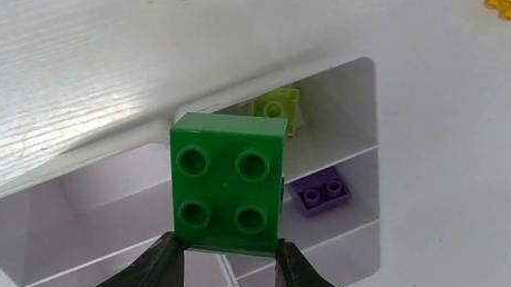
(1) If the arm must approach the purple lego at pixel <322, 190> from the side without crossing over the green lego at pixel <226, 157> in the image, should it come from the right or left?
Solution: right
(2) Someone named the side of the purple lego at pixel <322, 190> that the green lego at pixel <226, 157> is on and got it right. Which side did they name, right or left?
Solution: left
